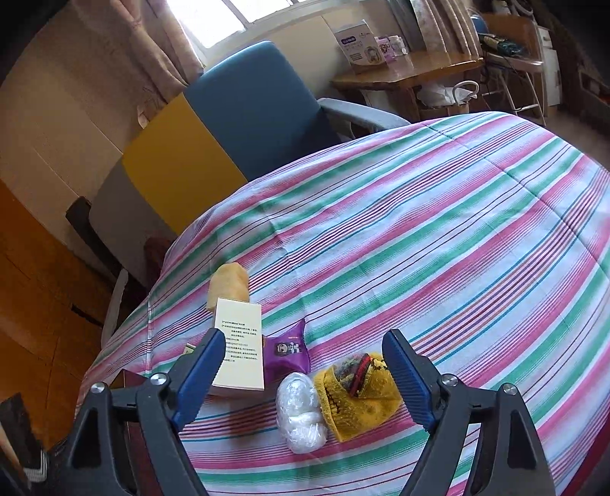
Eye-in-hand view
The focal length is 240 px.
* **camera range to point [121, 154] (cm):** 81
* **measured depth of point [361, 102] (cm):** 92
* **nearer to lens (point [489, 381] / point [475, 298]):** point [489, 381]
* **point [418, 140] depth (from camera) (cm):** 32
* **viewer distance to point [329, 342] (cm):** 23
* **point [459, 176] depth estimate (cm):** 25
